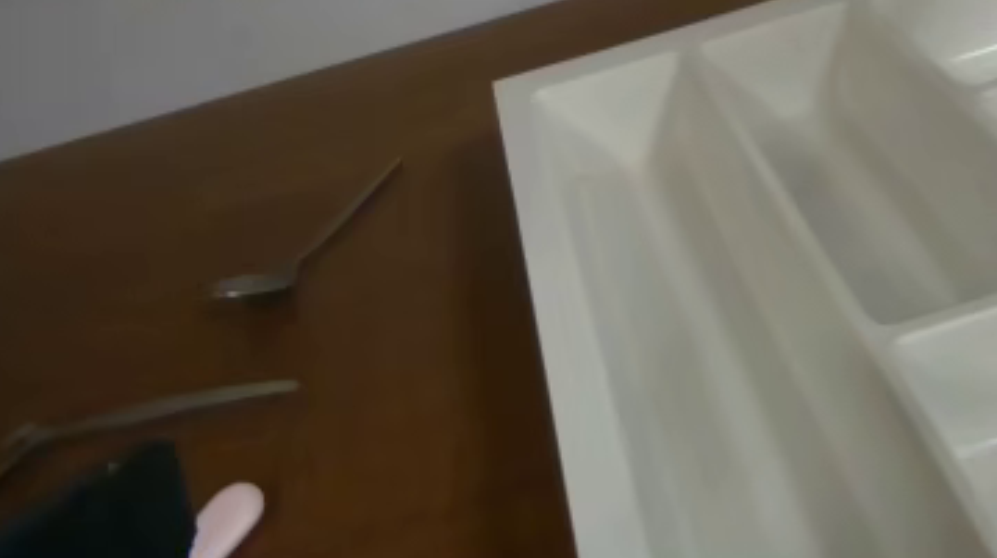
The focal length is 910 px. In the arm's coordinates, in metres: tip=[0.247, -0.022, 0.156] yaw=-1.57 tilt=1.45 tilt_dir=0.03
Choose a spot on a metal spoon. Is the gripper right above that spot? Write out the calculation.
Metal spoon: at (259, 284)
Where the gripper would land: below the image
Error right in the image ≈ -0.211 m
Error up in the image ≈ 0.256 m
Image right, in the arm's axes = (cos(yaw), sin(yaw)) = (cos(-1.57), sin(-1.57)) = (0.001, -1.000)
Image up, in the arm's axes = (-sin(yaw), cos(yaw)) = (1.000, 0.001)
Move = error right × image right + error up × image up = -0.211 × (0.001, -1.000) + 0.256 × (1.000, 0.001) = (0.256, 0.211) m
Target = tip + move = (0.247, -0.022) + (0.256, 0.211) = (0.503, 0.189) m
Length of the move = √(0.256² + 0.211²) = 0.332 m
Lined up (within 0.02 m)? 0.332 ≥ 0.02, so no
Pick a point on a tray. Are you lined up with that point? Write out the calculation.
Tray: at (870, 181)
Where the gripper would land: below the image
Error right in the image ≈ 0.073 m
Error up in the image ≈ 0.262 m
Image right, in the arm's axes = (cos(yaw), sin(yaw)) = (cos(-1.57), sin(-1.57)) = (0.001, -1.000)
Image up, in the arm's axes = (-sin(yaw), cos(yaw)) = (1.000, 0.001)
Move = error right × image right + error up × image up = 0.073 × (0.001, -1.000) + 0.262 × (1.000, 0.001) = (0.262, -0.073) m
Target = tip + move = (0.247, -0.022) + (0.262, -0.073) = (0.509, -0.095) m
Length of the move = √(0.262² + (-0.073)²) = 0.272 m
Lined up (within 0.02 m)? 0.272 ≥ 0.02, so no
